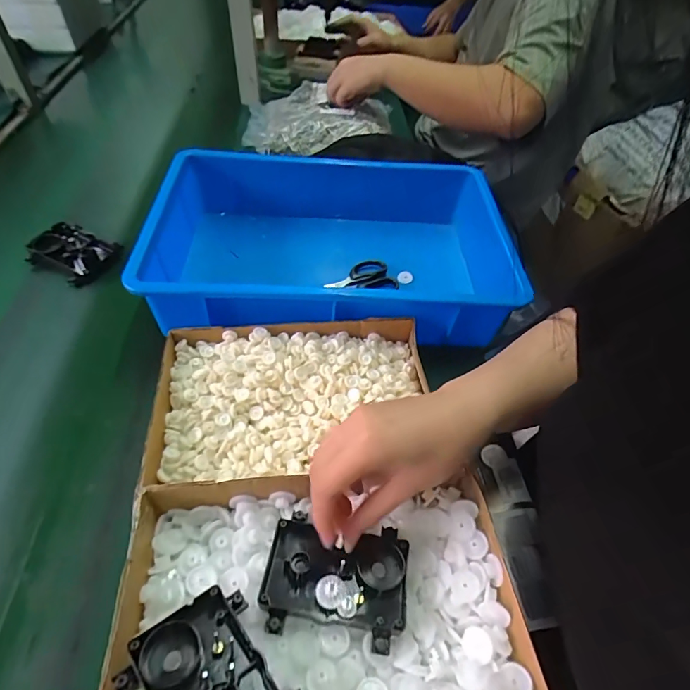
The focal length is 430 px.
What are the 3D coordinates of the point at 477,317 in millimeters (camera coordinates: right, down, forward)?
(140, -29, 457)

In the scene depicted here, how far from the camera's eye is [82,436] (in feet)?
1.351

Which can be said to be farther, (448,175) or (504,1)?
(504,1)

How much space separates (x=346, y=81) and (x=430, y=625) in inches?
28.44

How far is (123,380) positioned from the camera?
445 mm

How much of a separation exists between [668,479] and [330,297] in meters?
0.348

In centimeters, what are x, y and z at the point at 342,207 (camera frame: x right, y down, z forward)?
(-0.4, -19.8, 62.5)

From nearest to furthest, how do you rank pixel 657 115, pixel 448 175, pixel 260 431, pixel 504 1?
pixel 260 431, pixel 448 175, pixel 504 1, pixel 657 115

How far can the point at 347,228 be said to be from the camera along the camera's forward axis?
633 mm

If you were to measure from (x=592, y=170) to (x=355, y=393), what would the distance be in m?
1.201

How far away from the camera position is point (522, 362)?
350mm

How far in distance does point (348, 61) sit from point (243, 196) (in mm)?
287

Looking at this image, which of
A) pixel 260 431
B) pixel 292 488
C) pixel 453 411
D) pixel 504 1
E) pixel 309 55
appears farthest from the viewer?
pixel 309 55

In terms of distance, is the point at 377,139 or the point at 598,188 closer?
the point at 377,139

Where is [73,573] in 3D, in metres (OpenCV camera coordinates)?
(-0.215, 0.181, 0.345)

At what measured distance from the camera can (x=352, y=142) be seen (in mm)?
627

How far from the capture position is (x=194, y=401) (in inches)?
15.73

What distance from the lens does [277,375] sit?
419 millimetres

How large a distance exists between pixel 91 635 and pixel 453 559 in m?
0.279

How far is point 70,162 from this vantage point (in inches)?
36.24

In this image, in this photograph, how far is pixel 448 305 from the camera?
0.440m

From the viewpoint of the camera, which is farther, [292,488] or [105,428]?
[105,428]

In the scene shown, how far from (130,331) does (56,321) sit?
0.363 feet
